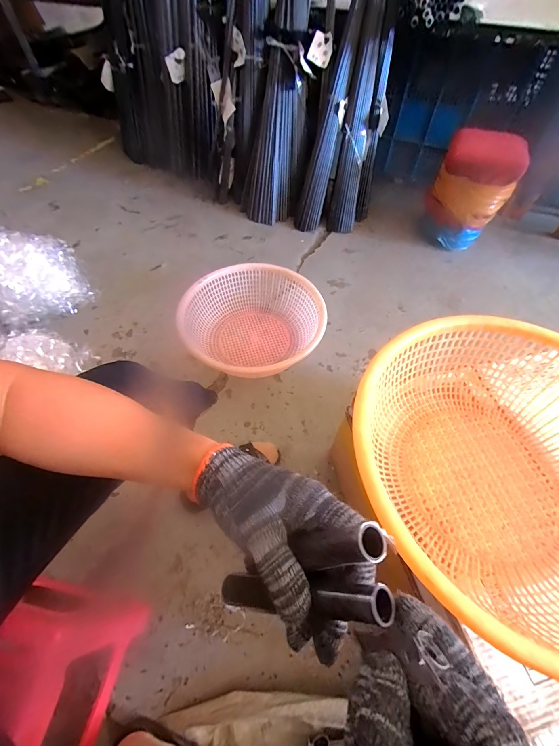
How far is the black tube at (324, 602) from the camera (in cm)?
21.7
